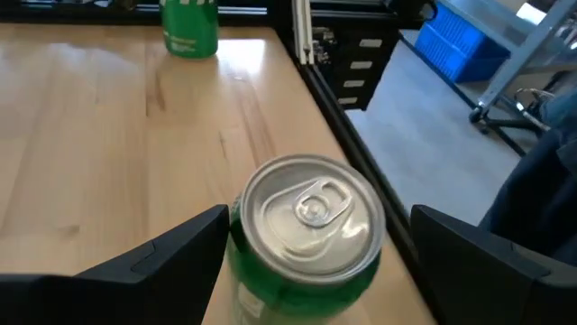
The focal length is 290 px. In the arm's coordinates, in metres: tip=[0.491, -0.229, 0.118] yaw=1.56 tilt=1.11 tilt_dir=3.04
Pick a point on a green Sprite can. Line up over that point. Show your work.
Green Sprite can: pixel (307, 215)
Going straight down, the gripper lands at: (318, 216)
Gap right in the image ~ -0.005 m
Gap up in the image ~ -0.002 m
Image right, in the arm's axes = (cos(yaw), sin(yaw)) = (cos(1.56), sin(1.56)) = (0.011, 1.000)
Image up, in the arm's axes = (-sin(yaw), cos(yaw)) = (-1.000, 0.011)
Move = gap right * image right + gap up * image up = -0.005 * (0.011, 1.000) + (-0.002) * (-1.000, 0.011) = (0.002, -0.005) m
Goal = tip + move = (0.491, -0.229) + (0.002, -0.005) = (0.493, -0.234) m
Length of the move = sqrt(0.002**2 + (-0.005)**2) = 0.005 m
Lined up to begin with (within 0.02 m)? 0.005 < 0.02, so yes
